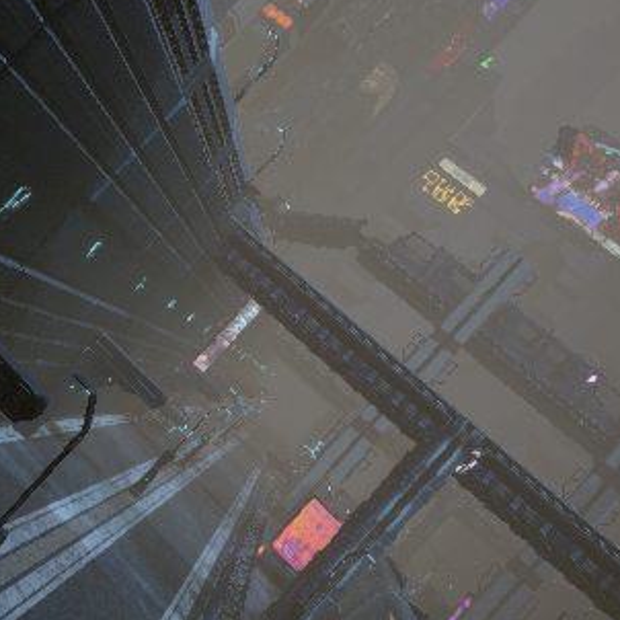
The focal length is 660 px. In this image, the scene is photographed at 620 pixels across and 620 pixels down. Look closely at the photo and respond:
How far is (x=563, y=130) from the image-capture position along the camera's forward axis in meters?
73.6

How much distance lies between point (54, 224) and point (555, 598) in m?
74.5

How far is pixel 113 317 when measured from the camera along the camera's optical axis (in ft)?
79.6

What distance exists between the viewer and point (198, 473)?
4309 centimetres

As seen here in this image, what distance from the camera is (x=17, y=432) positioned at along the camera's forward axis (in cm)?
2356

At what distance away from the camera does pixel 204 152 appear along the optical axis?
19.9 meters

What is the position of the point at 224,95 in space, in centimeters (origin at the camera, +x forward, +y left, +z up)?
(1984, 269, 667)

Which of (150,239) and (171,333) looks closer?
(150,239)

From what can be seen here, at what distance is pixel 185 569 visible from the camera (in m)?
26.7

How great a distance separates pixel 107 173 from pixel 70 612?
11.6 m

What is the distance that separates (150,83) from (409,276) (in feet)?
137

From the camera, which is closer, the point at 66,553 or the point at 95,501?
the point at 66,553

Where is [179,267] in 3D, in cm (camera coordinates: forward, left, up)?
(2683, 553, 177)

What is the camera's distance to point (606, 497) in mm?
51764

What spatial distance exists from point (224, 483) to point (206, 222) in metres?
27.1

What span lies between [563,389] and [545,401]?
5.19ft

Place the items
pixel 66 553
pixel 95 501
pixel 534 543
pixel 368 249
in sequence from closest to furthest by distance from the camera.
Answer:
pixel 66 553 < pixel 95 501 < pixel 534 543 < pixel 368 249

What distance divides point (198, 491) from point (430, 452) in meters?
16.0

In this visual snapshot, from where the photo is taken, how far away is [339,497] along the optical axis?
59.1m

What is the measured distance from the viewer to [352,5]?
77007 millimetres

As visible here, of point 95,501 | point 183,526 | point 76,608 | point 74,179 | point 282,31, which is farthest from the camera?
point 282,31

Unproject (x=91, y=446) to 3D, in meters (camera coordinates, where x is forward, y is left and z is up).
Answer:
(29.44, 10.17, -6.30)

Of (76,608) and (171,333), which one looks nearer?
(76,608)
